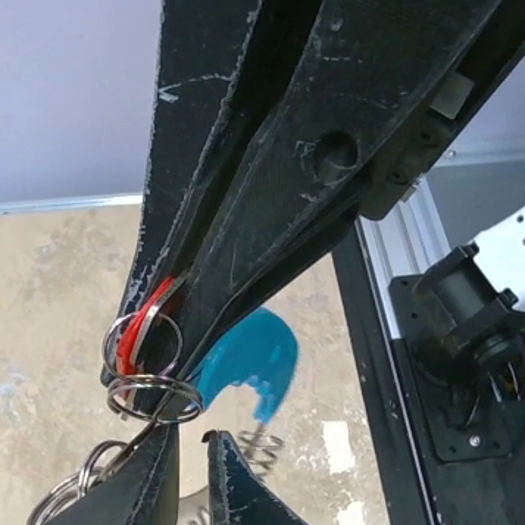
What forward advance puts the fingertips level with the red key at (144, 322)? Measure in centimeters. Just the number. 0.6
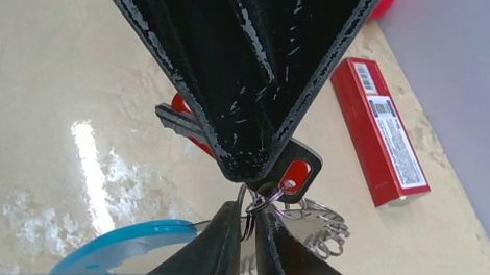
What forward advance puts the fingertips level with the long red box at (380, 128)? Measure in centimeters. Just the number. 25.2
